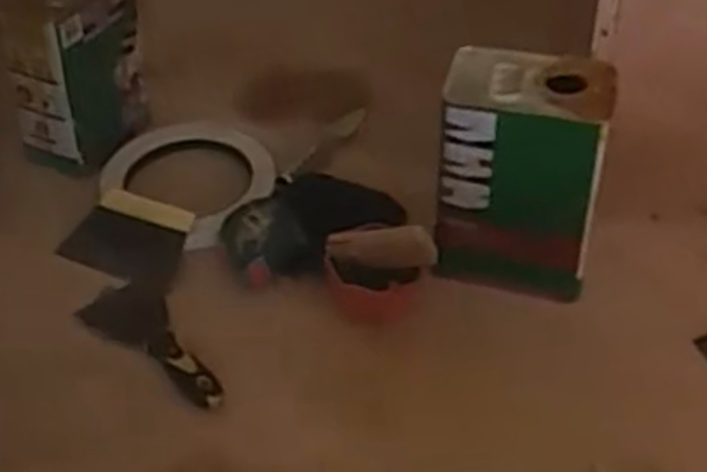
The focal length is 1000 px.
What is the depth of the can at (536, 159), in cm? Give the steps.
Edge pixels: (524, 51), (526, 294)
Real size ≈ 24.8 cm
Size in the image = √((526 − 524)² + (294 − 51)²) = 243 px
Distance = focal length × real size / size in the image = 1000 × 24.8 / 243 = 102.1 cm
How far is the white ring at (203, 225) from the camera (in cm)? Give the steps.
Edge pixels: (99, 192), (276, 168)
Real size ≈ 21.3 cm
Size in the image = √((276 − 99)² + (192 − 168)²) = 179 px
Distance = focal length × real size / size in the image = 1000 × 21.3 / 179 = 119.0 cm
